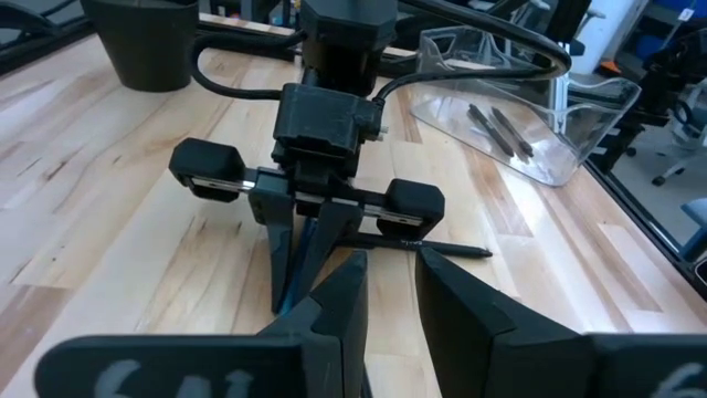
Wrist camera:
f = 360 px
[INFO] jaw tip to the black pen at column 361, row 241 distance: 184 millimetres
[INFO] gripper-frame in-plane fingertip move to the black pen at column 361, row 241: 7 millimetres left, 75 millimetres down
